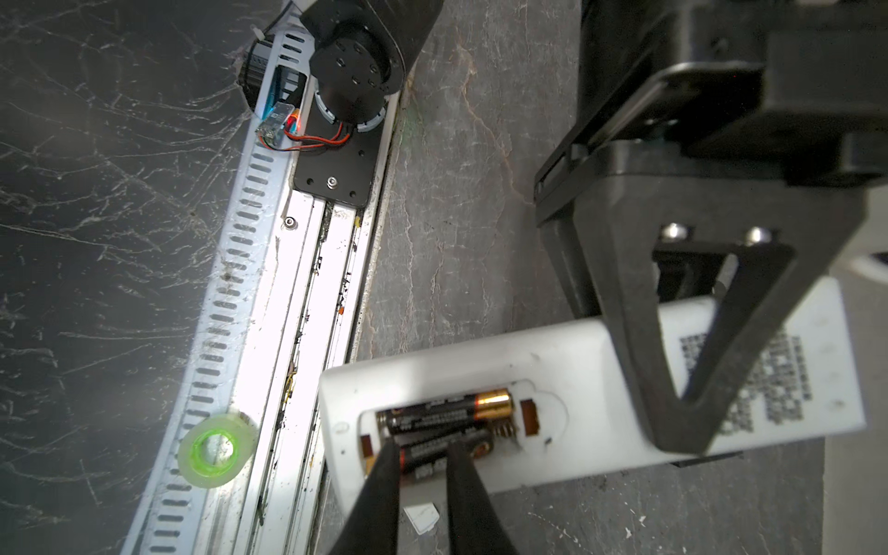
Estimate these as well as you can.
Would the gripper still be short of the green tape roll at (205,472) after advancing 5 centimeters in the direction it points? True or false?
true
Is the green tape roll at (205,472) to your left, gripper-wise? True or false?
true
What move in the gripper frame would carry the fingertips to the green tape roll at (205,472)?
17.3 centimeters left, then 15.4 centimeters down, then 9.6 centimeters forward
